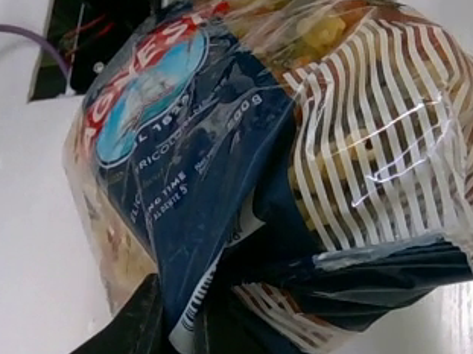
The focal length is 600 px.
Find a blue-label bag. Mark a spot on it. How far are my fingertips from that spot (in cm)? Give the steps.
Where the fingertips would meet: pixel (183, 289), depth ≈ 14.9 cm
Blue-label bag: pixel (289, 145), depth ≈ 12.2 cm
Forward = object depth − fingertip depth = 12.2 − 14.9 = -2.7 cm
Right of the fingertips ≈ 2.3 cm
Down from the fingertips ≈ -3.3 cm
Total distance = √(forward² + right² + down²) = √((-2.7)² + 2.3² + (-3.3)²) = 4.8 cm
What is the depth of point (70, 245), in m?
0.476
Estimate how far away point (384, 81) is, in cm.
12.2
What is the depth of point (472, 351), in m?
0.354
